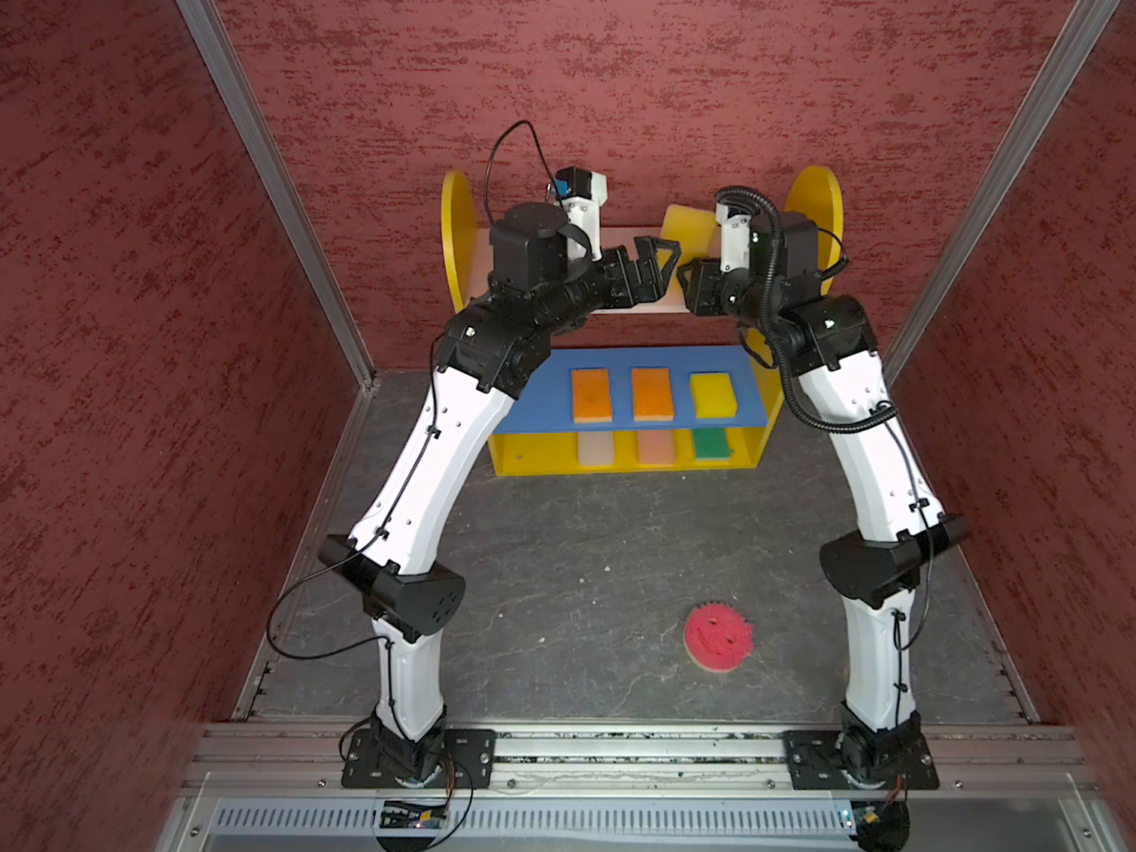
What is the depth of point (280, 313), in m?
0.951
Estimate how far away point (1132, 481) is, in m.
0.689
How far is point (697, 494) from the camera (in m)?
1.043
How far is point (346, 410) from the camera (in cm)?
121.0
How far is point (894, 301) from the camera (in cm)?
112.8
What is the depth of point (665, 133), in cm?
85.9
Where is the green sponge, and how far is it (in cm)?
(710, 441), 107.9 cm
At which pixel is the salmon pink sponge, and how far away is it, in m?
(655, 447), 1.059 m
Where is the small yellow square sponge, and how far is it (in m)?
(710, 398), 0.971 m
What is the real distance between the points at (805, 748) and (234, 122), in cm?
124.7
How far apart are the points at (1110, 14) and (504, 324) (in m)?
0.929
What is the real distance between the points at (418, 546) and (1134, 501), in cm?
86.1
